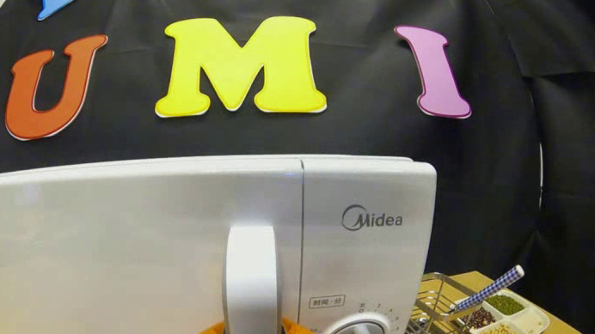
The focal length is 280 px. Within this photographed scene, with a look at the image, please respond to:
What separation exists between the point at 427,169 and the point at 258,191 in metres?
0.085

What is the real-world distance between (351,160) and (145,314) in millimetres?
138

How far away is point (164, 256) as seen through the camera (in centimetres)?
10.9

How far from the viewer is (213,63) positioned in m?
0.477

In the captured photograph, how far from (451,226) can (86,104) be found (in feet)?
2.757

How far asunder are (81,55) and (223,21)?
331mm

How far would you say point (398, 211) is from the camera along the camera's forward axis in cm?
12.6

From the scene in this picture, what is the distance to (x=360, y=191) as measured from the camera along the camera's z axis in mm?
123

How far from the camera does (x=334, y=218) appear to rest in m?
0.122

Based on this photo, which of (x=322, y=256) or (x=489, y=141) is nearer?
(x=322, y=256)

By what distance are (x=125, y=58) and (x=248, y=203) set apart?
0.544 meters

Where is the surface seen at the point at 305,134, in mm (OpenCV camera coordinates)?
(16, -68, 498)

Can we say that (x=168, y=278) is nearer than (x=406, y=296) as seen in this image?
Yes

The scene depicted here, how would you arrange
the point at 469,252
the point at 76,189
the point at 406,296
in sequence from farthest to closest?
the point at 469,252
the point at 406,296
the point at 76,189

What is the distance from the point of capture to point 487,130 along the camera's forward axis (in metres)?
0.566

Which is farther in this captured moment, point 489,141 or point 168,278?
point 489,141

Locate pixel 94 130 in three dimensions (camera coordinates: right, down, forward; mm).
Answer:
(-392, -103, 433)

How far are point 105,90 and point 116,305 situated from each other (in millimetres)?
517

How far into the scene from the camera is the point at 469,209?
21.72 inches

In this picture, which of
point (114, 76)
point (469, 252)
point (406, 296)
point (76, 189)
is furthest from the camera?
point (469, 252)

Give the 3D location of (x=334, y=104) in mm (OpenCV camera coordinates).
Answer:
(73, -136, 509)

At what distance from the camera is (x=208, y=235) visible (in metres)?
0.113

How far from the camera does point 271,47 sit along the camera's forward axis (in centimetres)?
49.6
